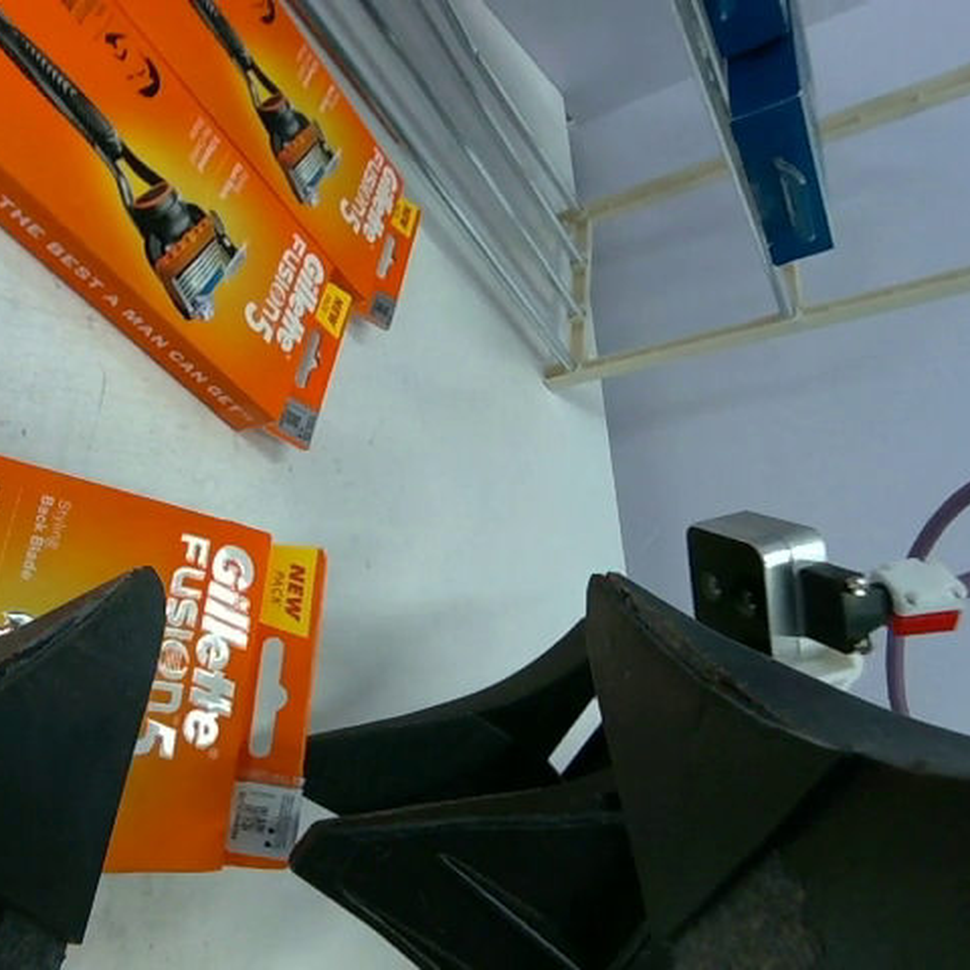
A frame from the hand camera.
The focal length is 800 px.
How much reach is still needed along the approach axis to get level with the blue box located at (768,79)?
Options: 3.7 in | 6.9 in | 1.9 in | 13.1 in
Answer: 13.1 in
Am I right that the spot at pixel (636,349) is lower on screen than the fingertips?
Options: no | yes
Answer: no
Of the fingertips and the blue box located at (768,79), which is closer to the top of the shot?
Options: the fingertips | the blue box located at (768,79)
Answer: the blue box located at (768,79)
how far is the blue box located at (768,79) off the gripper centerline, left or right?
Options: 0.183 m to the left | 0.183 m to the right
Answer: 0.183 m to the right
